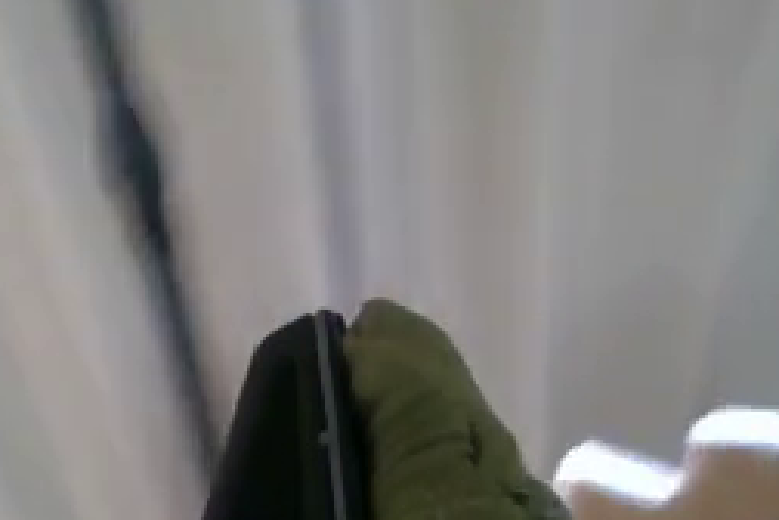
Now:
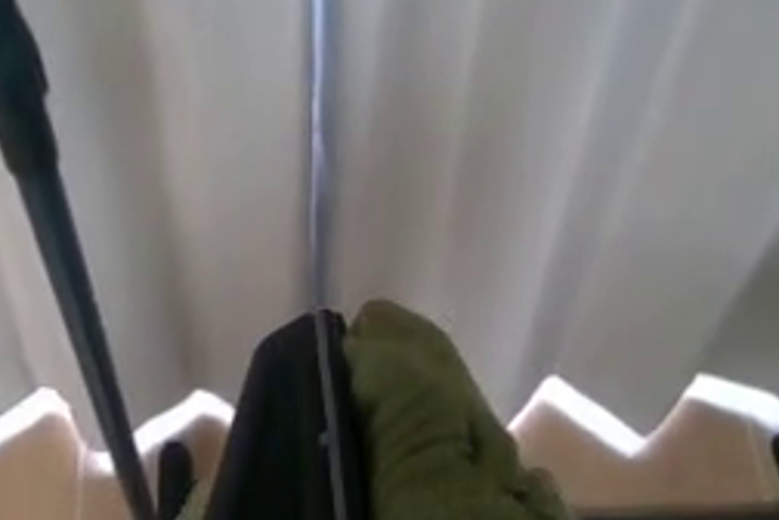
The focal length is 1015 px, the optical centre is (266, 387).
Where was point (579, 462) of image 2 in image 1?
[616, 518]
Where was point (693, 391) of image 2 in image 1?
[702, 433]
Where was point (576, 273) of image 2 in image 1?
[574, 335]
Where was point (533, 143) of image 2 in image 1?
[513, 217]
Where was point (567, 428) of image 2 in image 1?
[599, 492]
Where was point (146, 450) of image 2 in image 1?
out of view
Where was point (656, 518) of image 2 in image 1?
out of view
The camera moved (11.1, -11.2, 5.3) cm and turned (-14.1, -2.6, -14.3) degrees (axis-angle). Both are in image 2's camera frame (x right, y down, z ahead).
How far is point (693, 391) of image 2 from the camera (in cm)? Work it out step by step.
Match in image 1: (702, 433)
Lens distortion: small
Corrected for the turn = (702, 433) rotated by (14.1, 2.6, 14.3) degrees = (766, 298)
Parallax in y = 298 - 391 = -93 px
Pixels from centre = 298 - 387 = -89 px
Depth = (focal length · move down - pixels from centre · move ahead) / parallax = (1015 · (-11.2) - (-89) · 5.3) / (-93) = (-11368 - (-471.7)) / (-93) = -10896.3 / (-93) = 117.2 cm
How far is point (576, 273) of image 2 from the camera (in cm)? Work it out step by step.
Match in image 1: (574, 335)
Lens distortion: small
Corrected for the turn = (574, 335) rotated by (14.1, 2.6, 14.3) degrees = (672, 166)
Parallax in y = 166 - 273 = -107 px
Pixels from centre = 166 - 387 = -221 px
Depth = (focal length · move down - pixels from centre · move ahead) / parallax = (1015 · (-11.2) - (-221) · 5.3) / (-107) = (-11368 - (-1171.3)) / (-107) = -10196.7 / (-107) = 95.3 cm
